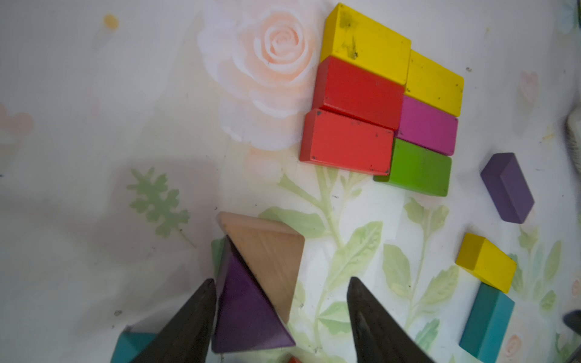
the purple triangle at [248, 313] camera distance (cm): 9.3
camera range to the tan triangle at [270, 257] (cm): 9.7
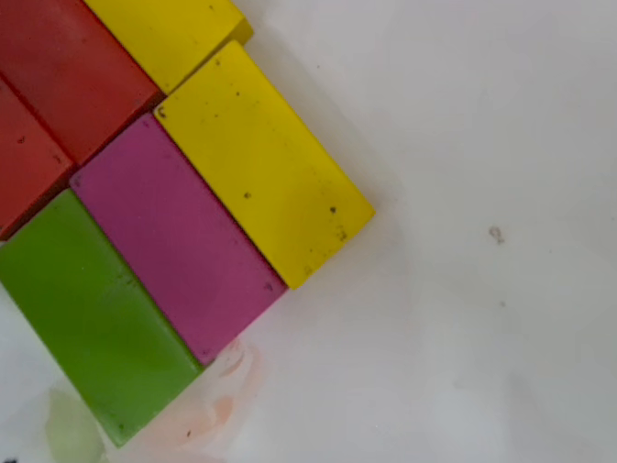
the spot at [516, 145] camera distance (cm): 17.5
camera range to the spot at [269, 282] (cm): 17.0
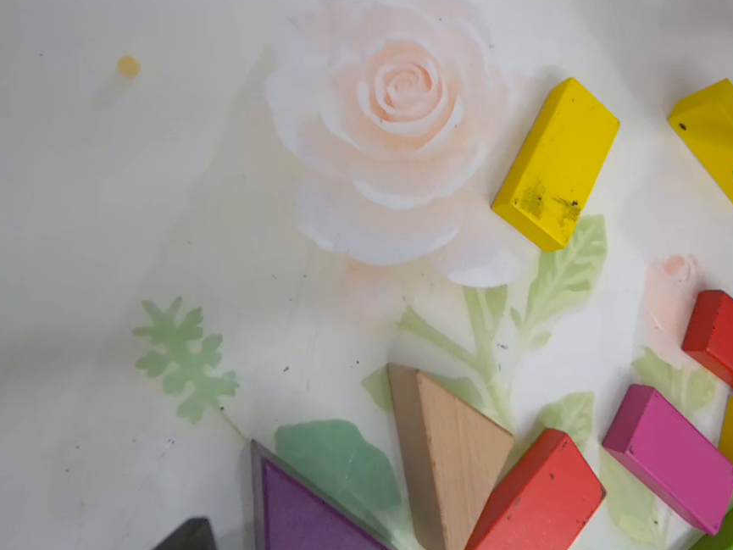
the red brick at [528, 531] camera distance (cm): 19.7
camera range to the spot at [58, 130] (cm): 18.6
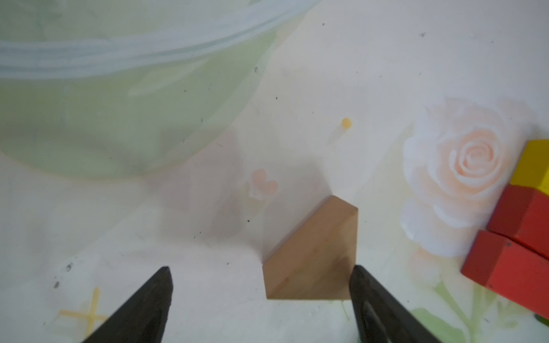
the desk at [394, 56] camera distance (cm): 13.0
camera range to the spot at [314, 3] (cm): 12.2
